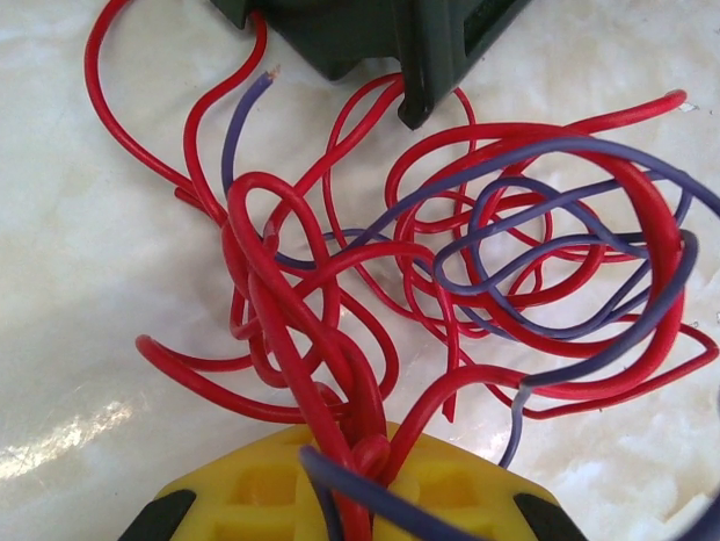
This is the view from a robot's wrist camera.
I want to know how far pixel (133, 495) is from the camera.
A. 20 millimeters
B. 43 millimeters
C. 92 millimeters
C
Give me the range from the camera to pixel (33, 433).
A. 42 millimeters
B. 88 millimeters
B
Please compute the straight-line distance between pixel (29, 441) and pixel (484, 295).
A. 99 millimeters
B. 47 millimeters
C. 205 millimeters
A
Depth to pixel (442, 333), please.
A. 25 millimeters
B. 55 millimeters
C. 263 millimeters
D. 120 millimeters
D
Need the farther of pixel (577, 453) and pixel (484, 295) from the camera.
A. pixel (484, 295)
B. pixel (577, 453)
B
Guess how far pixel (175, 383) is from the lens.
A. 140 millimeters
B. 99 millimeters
B
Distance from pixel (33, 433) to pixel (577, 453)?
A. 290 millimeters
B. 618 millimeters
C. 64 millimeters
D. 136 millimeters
D
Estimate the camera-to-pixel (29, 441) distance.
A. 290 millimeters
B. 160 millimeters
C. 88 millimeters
C
